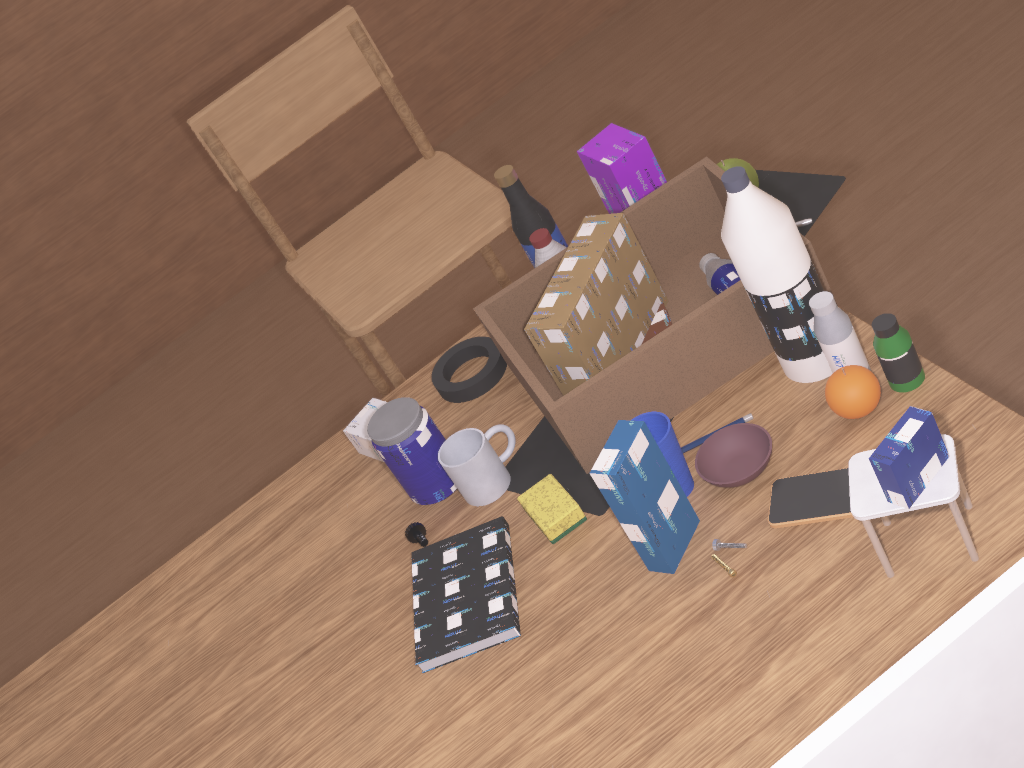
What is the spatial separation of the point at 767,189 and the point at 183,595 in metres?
1.043

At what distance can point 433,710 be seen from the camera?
191.1cm

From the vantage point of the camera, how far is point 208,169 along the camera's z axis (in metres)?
4.243

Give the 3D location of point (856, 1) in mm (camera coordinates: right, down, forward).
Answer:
(888, -986, 4091)

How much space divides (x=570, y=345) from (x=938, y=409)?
18.60 inches

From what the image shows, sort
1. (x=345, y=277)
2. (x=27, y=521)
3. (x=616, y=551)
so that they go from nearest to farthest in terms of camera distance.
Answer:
(x=616, y=551)
(x=345, y=277)
(x=27, y=521)

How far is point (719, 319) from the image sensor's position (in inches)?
80.39

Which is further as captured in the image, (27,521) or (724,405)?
(27,521)

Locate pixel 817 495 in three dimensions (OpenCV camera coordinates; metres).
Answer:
(0.361, 0.132, 1.873)

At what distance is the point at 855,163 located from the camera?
11.823 ft

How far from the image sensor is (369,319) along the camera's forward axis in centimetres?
316.1

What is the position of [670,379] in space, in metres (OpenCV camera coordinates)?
(0.206, -0.006, 2.062)

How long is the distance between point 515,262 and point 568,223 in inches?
6.53

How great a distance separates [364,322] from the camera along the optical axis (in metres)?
3.160

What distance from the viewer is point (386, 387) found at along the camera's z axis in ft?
12.162

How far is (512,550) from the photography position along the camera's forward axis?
204.9 cm

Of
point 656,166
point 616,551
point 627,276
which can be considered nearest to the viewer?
point 616,551

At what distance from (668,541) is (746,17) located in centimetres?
270.5

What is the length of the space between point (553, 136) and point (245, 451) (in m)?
1.202

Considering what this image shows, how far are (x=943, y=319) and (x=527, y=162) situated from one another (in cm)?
146.0

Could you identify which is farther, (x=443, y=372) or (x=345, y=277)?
(x=345, y=277)

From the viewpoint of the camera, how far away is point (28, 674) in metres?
2.316
